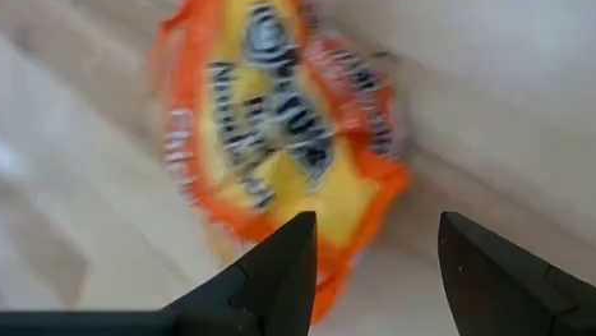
- Distance between pixel (493, 242) and pixel (4, 169) please
(A) 66.4 cm
(B) 121.9 cm
(C) 36.1 cm
- (C) 36.1 cm
- how much farther is pixel (391, 211) compared to pixel (474, 97)
(A) 2.1 cm
(B) 9.3 cm
(C) 4.5 cm
- (A) 2.1 cm
- Of pixel (37, 13) and pixel (586, 231), which lies nearer to the camera?
(A) pixel (586, 231)
(B) pixel (37, 13)
- (A) pixel (586, 231)
- Compute the norm of the vector from pixel (474, 97) to pixel (391, 211).
(A) 3.2 cm
(B) 2.0 cm
(C) 1.2 cm
(D) 5.4 cm
- (D) 5.4 cm
- Seen from the camera, which is farther off, pixel (493, 242) or pixel (4, 169)?
(A) pixel (493, 242)
(B) pixel (4, 169)
- (B) pixel (4, 169)
- What depth does the camera see pixel (272, 78) at?
(A) 14.0 cm
(B) 23.4 cm
(C) 39.3 cm
- (A) 14.0 cm
